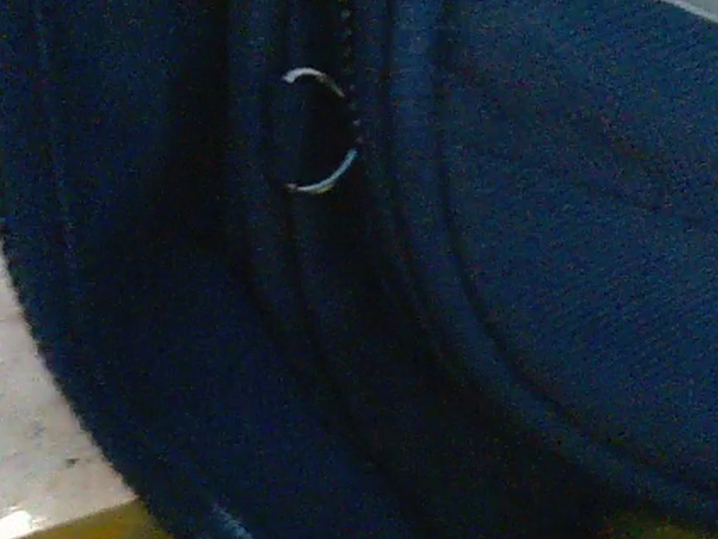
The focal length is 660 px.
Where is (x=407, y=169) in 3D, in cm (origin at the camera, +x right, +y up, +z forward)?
(0.6, 1.3, 8.5)

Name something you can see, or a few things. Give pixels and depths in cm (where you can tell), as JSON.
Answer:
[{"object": "student bag", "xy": [659, 313], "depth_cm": 8.8}, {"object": "small metal ring", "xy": [319, 135]}]

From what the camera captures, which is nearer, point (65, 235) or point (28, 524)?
point (65, 235)

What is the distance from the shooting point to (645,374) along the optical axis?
0.089m

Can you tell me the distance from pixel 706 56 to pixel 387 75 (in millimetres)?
44

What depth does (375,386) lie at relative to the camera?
0.291ft

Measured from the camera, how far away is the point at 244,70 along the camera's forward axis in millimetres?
88

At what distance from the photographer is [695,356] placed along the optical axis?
3.46 inches

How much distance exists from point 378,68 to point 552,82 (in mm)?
24

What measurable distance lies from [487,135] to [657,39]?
0.027 m

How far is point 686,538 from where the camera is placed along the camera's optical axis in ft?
0.251

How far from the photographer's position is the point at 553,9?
89 mm

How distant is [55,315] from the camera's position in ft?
0.239

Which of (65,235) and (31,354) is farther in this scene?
(31,354)

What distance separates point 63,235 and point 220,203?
23mm

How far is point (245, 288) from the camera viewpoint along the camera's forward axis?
0.089 metres

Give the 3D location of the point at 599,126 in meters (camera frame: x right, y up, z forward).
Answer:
(0.033, 0.019, 0.089)
